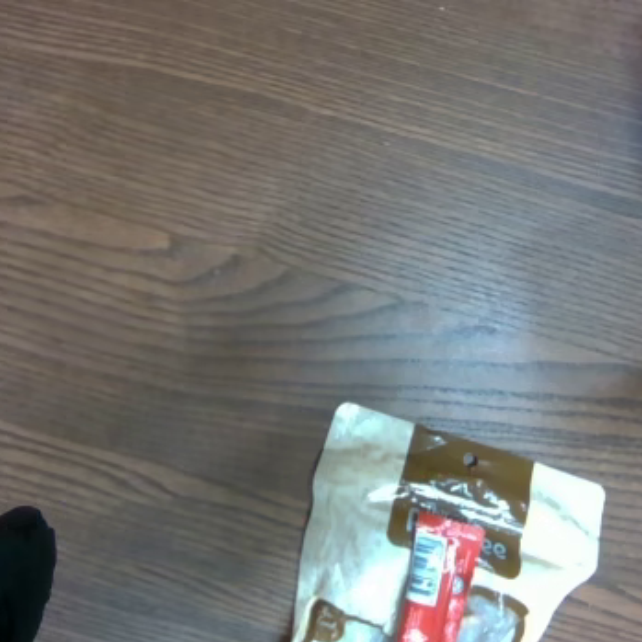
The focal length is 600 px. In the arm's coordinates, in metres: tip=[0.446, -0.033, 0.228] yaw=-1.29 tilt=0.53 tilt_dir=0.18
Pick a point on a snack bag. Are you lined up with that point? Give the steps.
Snack bag: at (400, 470)
Going straight down, the gripper lands at: (337, 424)
Gap right in the picture ≈ 0.033 m
Gap up in the picture ≈ -0.023 m
Picture right, in the arm's axes = (cos(yaw), sin(yaw)) = (cos(-1.29), sin(-1.29)) = (0.277, -0.961)
Picture up, in the arm's axes = (-sin(yaw), cos(yaw)) = (0.961, 0.277)
Move = gap right × picture right + gap up × picture up = 0.033 × (0.277, -0.961) + (-0.023) × (0.961, 0.277) = (-0.013, -0.038) m
Target = tip + move = (0.446, -0.033) + (-0.013, -0.038) = (0.433, -0.071) m
Length of the move = √((-0.013)² + (-0.038)²) = 0.040 m
Lined up (within 0.02 m)? 0.040 ≥ 0.02, so no
